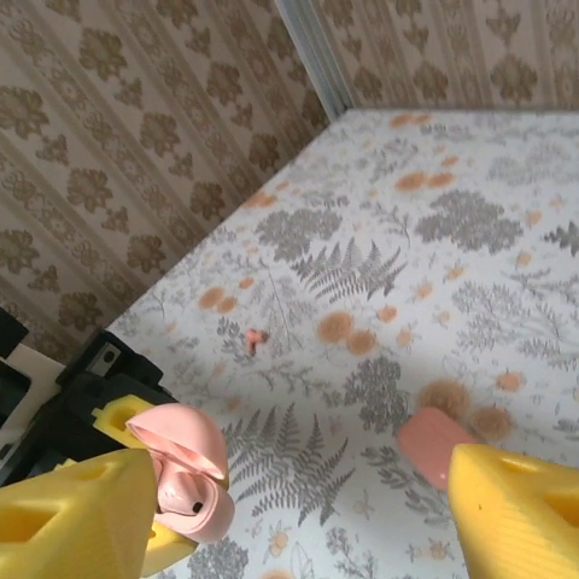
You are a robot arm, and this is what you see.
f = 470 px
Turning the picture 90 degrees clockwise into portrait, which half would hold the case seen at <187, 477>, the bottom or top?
top
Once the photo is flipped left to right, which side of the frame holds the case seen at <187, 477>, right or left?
right
